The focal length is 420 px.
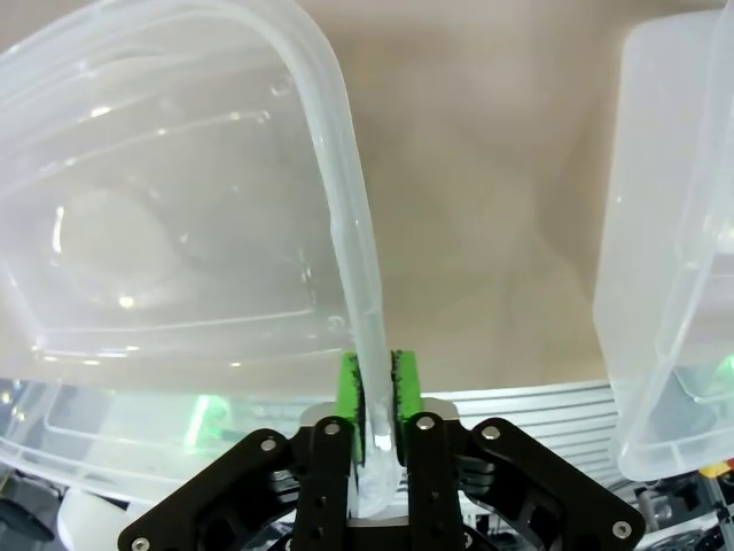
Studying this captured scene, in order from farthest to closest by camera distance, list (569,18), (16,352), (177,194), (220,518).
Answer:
(16,352) → (177,194) → (569,18) → (220,518)

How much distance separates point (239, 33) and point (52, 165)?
0.13 meters

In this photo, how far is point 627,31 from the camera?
5.23 inches

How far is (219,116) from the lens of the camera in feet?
0.55

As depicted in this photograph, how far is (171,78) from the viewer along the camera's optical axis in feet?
0.52

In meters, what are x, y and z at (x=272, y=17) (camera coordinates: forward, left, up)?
(0.139, 0.038, 0.105)

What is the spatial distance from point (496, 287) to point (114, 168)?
0.21m

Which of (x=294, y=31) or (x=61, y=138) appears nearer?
(x=294, y=31)

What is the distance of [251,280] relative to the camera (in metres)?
0.22

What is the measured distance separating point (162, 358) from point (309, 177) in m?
0.15

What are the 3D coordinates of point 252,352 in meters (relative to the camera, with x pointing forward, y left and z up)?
(0.238, 0.068, -0.041)

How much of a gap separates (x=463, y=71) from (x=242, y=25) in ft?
0.31

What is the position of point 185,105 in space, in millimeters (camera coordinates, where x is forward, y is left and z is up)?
(165, 83, 81)

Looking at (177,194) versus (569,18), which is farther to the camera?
(177,194)

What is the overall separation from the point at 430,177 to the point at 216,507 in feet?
0.50

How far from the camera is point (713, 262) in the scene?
190 millimetres

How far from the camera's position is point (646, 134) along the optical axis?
154 mm

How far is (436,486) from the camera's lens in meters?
0.08

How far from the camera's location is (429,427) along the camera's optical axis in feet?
0.34

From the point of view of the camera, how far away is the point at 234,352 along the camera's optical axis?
239 mm

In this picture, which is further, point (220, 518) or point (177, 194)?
point (177, 194)

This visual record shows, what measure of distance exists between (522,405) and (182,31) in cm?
29.2

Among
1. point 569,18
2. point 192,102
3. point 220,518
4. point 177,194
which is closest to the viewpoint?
point 220,518
